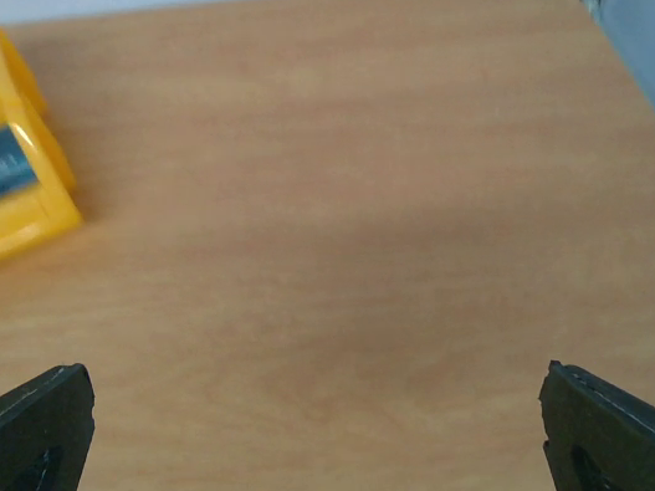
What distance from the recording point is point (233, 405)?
257 mm

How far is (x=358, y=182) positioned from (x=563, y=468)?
25.4cm

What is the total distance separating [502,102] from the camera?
0.363 metres

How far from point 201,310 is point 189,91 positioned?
191 millimetres

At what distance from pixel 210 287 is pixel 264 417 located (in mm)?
83

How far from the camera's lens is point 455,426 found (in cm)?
24.9

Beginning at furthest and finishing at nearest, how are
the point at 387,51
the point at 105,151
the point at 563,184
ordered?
the point at 387,51 → the point at 105,151 → the point at 563,184

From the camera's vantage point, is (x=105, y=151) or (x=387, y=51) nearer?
(x=105, y=151)

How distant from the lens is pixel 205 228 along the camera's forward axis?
314 millimetres

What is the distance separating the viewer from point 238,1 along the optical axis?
442 millimetres

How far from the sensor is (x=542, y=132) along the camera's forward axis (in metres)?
0.346

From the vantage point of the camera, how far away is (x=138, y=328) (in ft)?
0.919

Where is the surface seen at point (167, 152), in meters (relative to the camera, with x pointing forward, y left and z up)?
(0.349, 0.116, 0.068)

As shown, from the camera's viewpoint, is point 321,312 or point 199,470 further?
point 321,312

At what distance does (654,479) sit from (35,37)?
0.525 meters

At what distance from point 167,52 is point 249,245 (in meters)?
0.213

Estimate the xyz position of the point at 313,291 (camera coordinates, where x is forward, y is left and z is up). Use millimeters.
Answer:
(289, 8, -27)

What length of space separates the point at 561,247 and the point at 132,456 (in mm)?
266

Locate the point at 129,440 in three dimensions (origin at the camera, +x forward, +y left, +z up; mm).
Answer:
(249, 101, -99)

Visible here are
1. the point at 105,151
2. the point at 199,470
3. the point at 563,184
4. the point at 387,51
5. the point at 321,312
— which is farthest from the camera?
the point at 387,51

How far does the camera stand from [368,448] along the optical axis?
245mm

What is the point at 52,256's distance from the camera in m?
0.307

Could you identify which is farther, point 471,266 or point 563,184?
point 563,184
